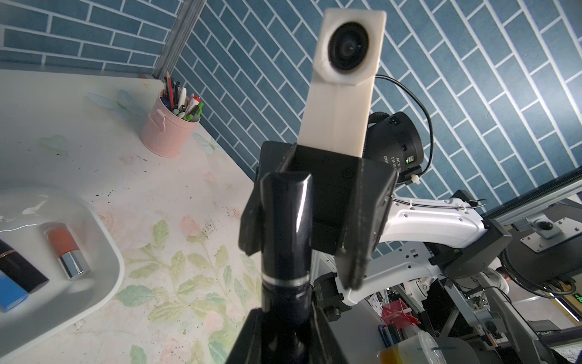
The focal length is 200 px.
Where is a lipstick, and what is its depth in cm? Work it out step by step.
Pixel: (73, 263)
Edges: (52, 223), (81, 277)
Span in pixels = √((81 - 52)² + (277 - 223)²) = 61 px
Physical span ≈ 8.3 cm
Depth = focal length · physical span / span in pixels = 200 · 8.3 / 61 = 27.2 cm
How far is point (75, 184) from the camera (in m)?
0.334
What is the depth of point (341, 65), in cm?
10.4
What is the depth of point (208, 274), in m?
0.416
